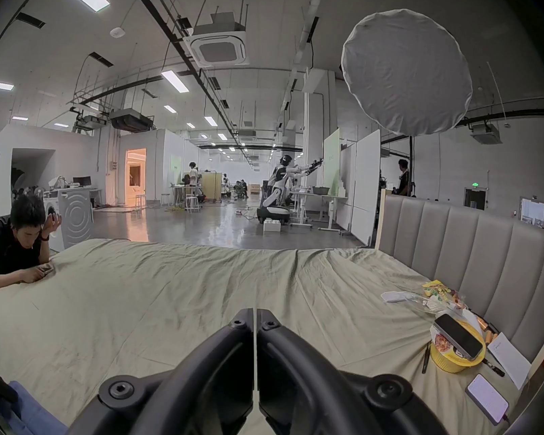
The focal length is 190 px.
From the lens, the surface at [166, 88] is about five hundred twenty-four centimetres away.
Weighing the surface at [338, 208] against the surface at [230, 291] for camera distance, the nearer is the surface at [230, 291].
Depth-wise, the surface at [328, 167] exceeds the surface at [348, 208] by sixty-four centimetres.
